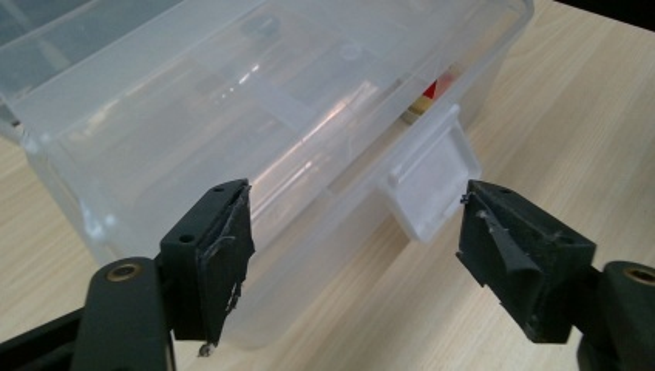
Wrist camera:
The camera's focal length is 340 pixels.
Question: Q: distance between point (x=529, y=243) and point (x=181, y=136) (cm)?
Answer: ~29.6 cm

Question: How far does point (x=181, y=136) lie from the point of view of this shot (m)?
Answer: ~0.305 m

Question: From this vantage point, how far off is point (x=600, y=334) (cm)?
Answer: ~6.4 cm

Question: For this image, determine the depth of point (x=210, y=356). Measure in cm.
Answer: ~22.5 cm

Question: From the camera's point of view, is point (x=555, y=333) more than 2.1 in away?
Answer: yes

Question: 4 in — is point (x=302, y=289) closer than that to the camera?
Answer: no

